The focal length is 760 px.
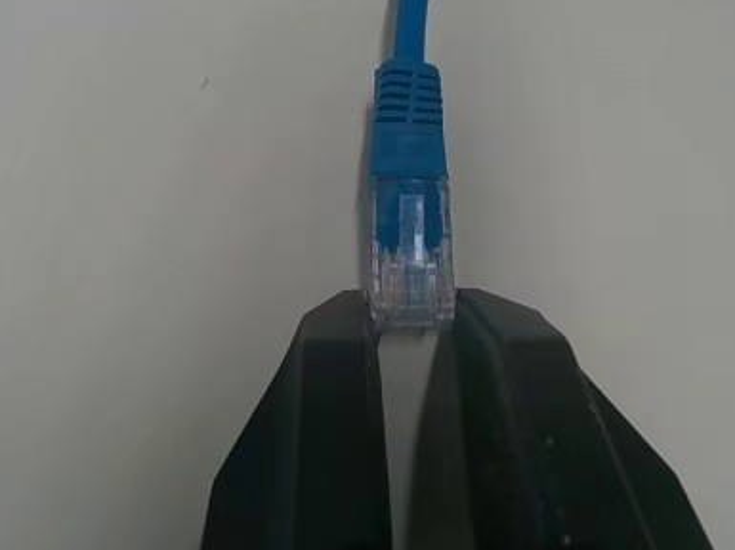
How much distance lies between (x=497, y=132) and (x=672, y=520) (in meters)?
0.067

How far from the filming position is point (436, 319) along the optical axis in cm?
9.8

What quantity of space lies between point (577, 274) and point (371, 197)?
0.102 ft

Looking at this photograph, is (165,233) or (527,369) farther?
(165,233)

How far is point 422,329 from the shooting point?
0.101m

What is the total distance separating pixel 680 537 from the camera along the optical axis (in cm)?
6.2

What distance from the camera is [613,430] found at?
69mm

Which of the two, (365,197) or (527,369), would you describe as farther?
(365,197)

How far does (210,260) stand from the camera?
106mm

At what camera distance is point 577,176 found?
0.370 feet

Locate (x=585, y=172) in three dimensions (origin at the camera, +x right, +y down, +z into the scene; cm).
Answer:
(3.3, -1.5, 11.3)

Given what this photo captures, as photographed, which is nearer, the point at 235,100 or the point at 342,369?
the point at 342,369

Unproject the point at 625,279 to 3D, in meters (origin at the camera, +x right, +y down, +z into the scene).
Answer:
(0.036, 0.001, 0.105)

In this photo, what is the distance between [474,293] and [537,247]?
0.052 feet

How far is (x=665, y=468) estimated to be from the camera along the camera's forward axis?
0.067m

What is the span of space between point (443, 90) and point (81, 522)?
81 millimetres

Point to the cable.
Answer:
(413, 149)

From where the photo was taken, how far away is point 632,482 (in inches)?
2.57
